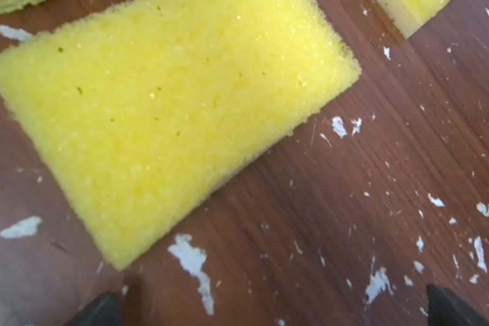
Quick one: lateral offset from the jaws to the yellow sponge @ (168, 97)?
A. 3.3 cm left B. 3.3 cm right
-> A. 3.3 cm left
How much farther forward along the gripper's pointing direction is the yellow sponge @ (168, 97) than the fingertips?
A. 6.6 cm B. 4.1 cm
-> B. 4.1 cm
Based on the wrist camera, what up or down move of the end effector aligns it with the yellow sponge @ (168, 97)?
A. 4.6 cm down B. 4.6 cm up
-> B. 4.6 cm up
